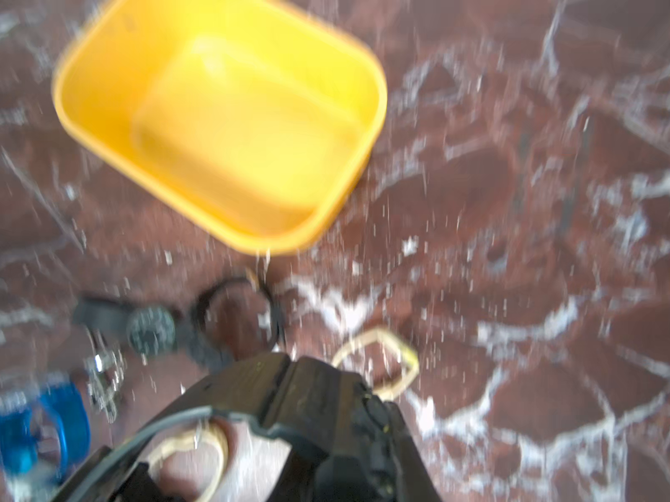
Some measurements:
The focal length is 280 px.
Prompt: I need to know: is the point at [510, 19] over 10 centimeters from the camera? Return a boolean.
Response: true

Prompt: How long would a straight line from the point at [510, 19] to the point at [490, 185] be (cm)?
Response: ~17.0 centimeters

Prompt: From where this photo was taken, how far away is the point at [547, 234] (cm)?
Response: ~23.5 centimeters

Prompt: Could you estimate how far the point at [343, 231] is from the camera (cm)?
Response: ~25.5 centimeters

Prompt: Is the point at [593, 483] farther from the camera than the point at [520, 61], or is it the other way around?
Response: the point at [520, 61]

